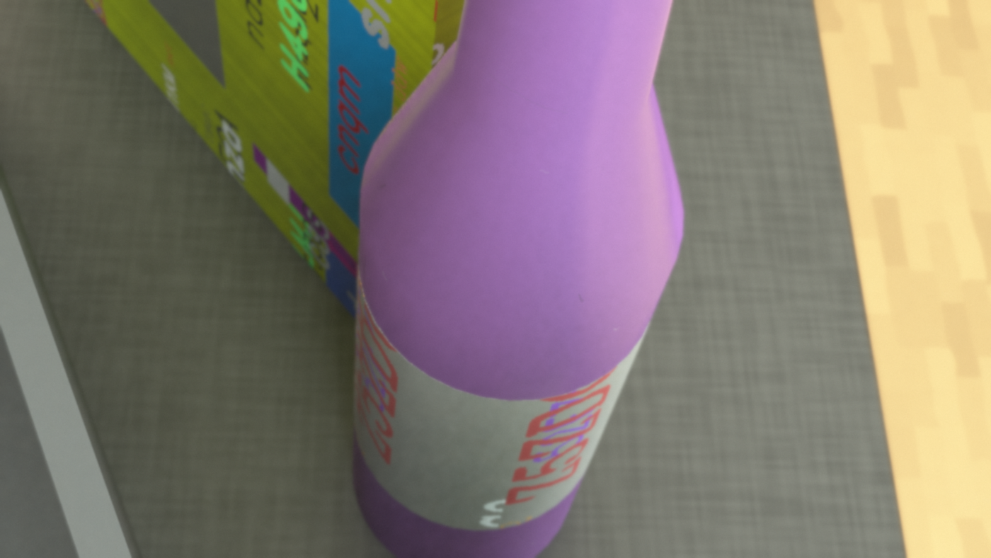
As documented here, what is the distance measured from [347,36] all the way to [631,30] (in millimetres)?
111

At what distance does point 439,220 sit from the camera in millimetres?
234

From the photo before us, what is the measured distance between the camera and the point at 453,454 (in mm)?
292

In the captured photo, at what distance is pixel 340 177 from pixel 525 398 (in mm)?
102

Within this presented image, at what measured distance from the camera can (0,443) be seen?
36.7 cm

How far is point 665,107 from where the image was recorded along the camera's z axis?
0.445m

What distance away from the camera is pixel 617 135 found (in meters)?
0.219

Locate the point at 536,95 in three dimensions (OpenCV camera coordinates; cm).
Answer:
(0.6, -2.7, 20.6)

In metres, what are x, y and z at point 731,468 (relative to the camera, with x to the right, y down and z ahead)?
(0.065, 0.052, 0.388)

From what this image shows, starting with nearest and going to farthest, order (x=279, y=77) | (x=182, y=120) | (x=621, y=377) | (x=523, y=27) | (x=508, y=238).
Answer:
(x=523, y=27) → (x=508, y=238) → (x=621, y=377) → (x=279, y=77) → (x=182, y=120)

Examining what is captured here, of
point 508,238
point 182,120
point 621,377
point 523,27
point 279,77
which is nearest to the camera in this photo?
point 523,27

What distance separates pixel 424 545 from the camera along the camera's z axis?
34.7 centimetres

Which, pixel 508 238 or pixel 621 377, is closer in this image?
pixel 508 238

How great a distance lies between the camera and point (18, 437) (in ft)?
1.210

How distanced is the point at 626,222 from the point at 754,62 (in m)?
0.240

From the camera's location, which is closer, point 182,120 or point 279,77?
point 279,77

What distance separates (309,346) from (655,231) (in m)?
0.172

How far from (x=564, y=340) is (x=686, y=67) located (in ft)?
0.750

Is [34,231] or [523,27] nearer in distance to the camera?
[523,27]

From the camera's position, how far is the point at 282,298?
1.310 feet

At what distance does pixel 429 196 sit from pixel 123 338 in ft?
0.599

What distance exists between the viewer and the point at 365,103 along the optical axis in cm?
30.5

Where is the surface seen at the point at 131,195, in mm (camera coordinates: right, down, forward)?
(-106, -25, 411)
